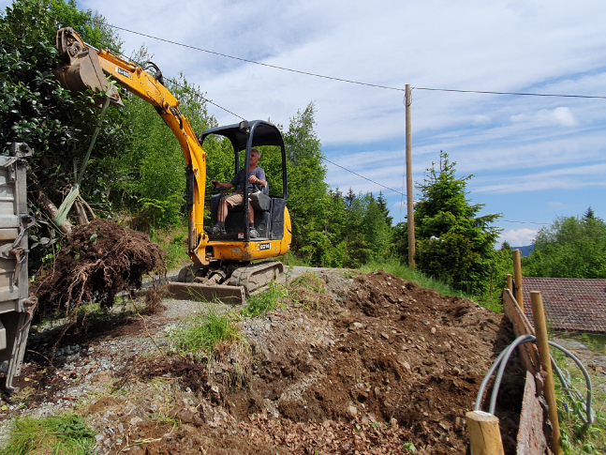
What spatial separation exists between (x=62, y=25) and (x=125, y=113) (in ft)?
4.10

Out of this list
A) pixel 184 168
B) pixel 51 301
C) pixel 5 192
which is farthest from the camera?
pixel 184 168

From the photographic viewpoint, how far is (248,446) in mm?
3527

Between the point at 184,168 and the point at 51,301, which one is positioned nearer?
the point at 51,301

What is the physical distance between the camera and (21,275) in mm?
3300

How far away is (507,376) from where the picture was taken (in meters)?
4.58

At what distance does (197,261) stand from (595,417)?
5.26m

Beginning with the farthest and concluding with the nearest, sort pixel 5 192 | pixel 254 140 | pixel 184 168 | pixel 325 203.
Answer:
pixel 325 203
pixel 184 168
pixel 254 140
pixel 5 192

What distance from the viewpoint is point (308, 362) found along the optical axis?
483 cm

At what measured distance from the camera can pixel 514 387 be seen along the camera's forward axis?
4.36 metres

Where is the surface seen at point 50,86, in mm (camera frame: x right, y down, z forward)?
(-2759, -1536, 4158)

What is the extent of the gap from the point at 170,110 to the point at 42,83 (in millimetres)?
2157

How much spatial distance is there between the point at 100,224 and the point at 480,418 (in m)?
3.92

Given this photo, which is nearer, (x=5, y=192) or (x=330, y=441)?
(x=5, y=192)

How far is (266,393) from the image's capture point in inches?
170

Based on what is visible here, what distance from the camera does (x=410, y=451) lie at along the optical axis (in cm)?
380

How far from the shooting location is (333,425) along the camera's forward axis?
4.18m

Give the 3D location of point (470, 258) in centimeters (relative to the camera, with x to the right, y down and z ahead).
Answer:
(476, 91, 1309)

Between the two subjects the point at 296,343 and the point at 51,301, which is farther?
the point at 296,343

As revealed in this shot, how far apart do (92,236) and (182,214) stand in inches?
430

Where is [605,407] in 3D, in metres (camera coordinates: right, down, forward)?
(2.84, 1.73, 4.51)

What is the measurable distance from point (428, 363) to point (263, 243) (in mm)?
3344

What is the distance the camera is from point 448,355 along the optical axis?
555 centimetres
